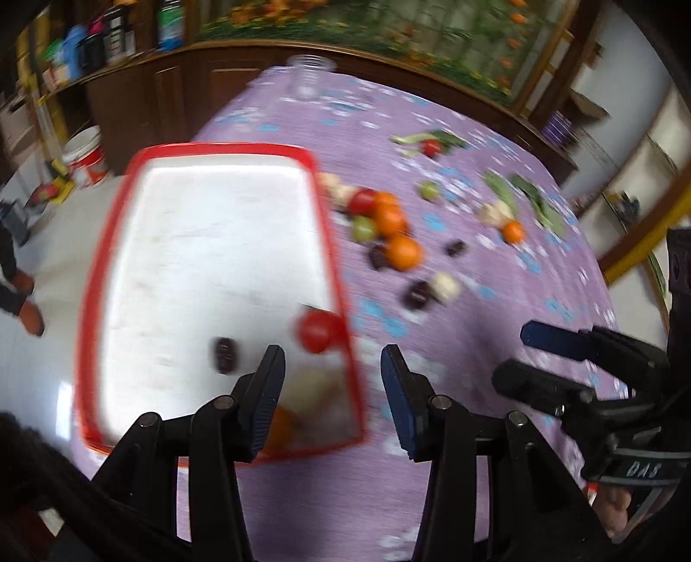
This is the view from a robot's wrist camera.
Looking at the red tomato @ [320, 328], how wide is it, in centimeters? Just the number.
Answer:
3.6
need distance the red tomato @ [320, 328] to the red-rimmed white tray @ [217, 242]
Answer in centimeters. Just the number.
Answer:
12.5
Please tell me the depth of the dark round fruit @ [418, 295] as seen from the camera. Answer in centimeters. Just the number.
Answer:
22.7
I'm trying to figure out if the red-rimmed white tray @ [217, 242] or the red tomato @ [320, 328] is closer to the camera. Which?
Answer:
red tomato
